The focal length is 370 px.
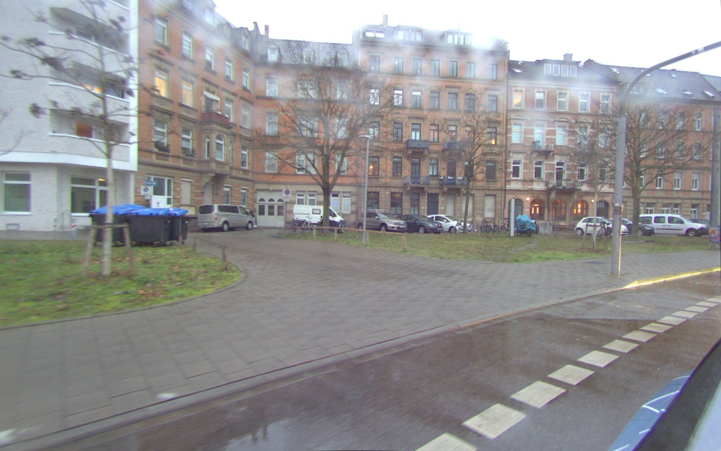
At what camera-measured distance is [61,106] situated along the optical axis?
6592 millimetres

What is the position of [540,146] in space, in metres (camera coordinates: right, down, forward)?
(19.57, -7.64, 39.51)

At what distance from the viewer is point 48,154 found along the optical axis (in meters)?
21.1

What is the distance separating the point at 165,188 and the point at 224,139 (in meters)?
6.53

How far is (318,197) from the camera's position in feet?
124

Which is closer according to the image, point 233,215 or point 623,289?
point 623,289

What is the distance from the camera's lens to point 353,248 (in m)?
14.5

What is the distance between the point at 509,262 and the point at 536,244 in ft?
27.7

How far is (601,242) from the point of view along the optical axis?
20.4m

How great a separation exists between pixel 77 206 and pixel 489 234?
29143mm

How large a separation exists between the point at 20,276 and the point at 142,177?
19.7m

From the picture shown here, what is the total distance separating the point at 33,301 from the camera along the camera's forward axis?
5850 mm

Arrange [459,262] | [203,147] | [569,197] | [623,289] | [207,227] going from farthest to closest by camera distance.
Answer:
[569,197]
[203,147]
[207,227]
[459,262]
[623,289]

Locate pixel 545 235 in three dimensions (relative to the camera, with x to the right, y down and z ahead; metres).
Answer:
(12.72, 0.89, 25.03)

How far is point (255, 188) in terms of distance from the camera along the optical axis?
37.1m

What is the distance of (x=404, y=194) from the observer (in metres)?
38.8

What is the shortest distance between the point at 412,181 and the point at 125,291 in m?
33.2

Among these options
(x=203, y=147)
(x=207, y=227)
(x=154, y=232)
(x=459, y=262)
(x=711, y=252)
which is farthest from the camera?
(x=203, y=147)

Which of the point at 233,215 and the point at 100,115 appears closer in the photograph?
the point at 100,115

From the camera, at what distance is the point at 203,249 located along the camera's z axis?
13.9m

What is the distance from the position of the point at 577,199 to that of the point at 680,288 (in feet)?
118

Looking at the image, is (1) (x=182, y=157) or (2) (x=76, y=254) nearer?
(2) (x=76, y=254)

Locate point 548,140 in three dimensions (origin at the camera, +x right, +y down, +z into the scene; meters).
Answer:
(20.93, -8.43, 40.49)
